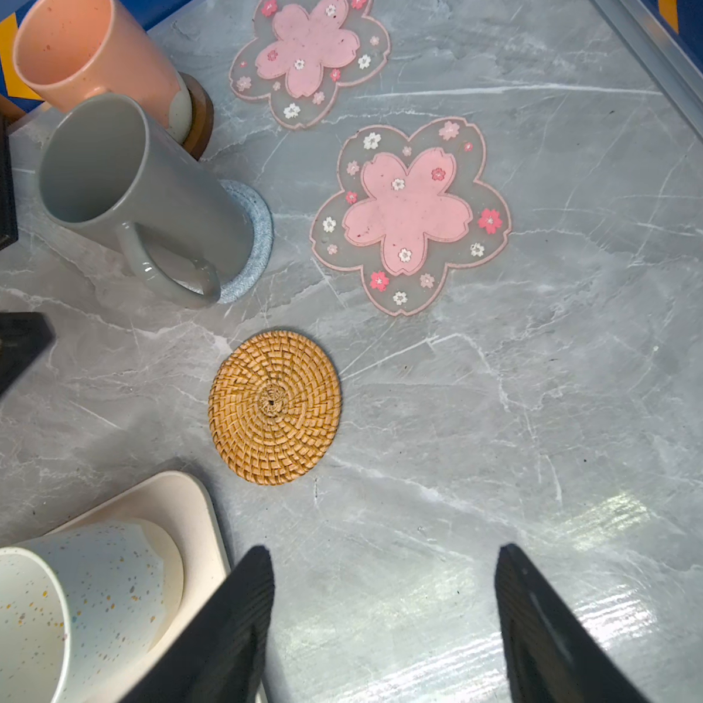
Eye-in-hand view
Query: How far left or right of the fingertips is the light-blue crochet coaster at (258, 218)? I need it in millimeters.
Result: 101 millimeters left.
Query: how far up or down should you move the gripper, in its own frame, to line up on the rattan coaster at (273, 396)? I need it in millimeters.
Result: 83 millimeters down.
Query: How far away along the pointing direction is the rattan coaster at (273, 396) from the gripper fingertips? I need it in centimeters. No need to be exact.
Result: 19 centimeters.
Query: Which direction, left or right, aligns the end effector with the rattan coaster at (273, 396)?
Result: Left.
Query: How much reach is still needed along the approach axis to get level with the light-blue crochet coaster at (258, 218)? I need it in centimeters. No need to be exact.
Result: 28 centimeters.
